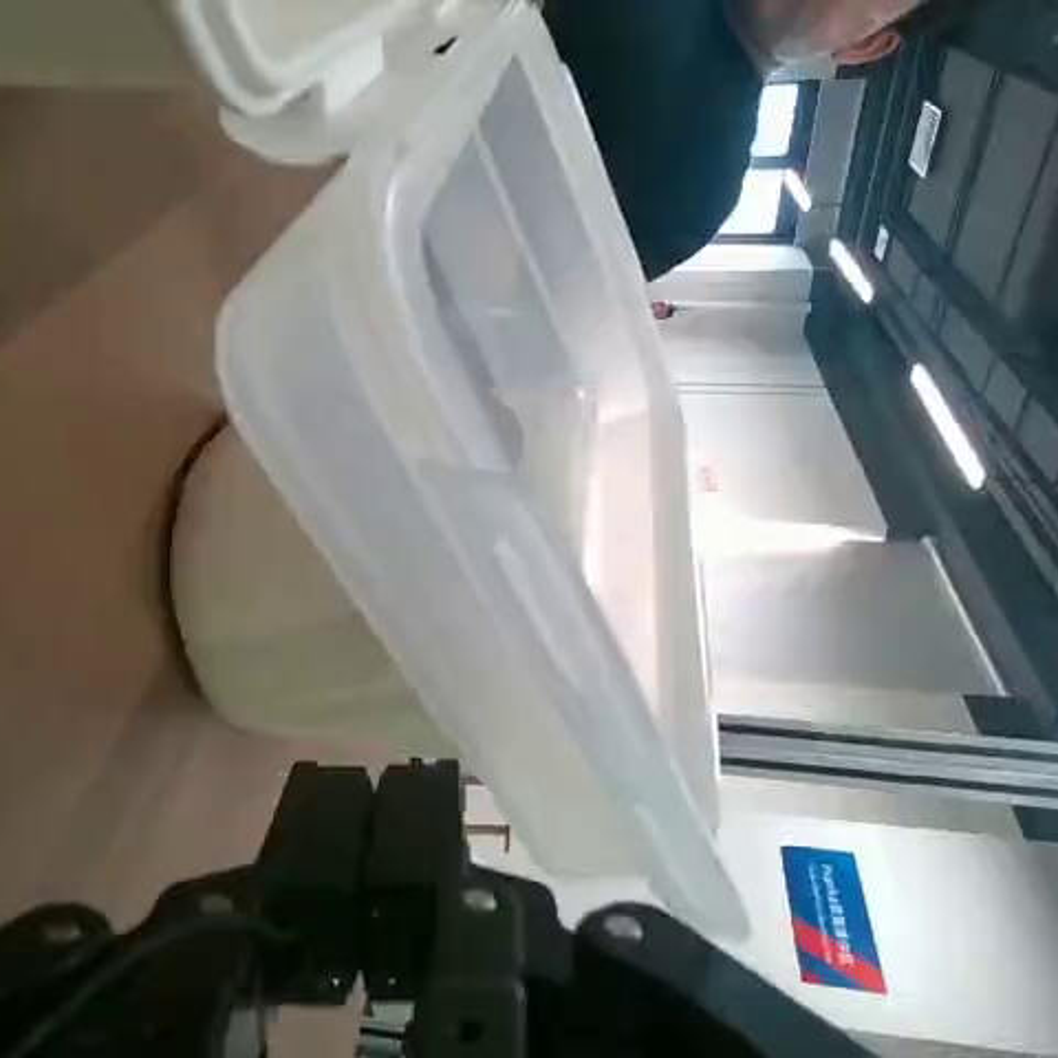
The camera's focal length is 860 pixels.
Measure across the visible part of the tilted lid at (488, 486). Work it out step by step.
Actual size ≈ 12.0 cm
Edge pixels: (363, 142), (630, 875)
Size in the image = √((630 - 363)² + (875 - 142)²) = 780 px
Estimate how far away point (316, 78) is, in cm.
11.0
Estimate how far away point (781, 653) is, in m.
4.670
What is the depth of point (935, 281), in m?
4.957
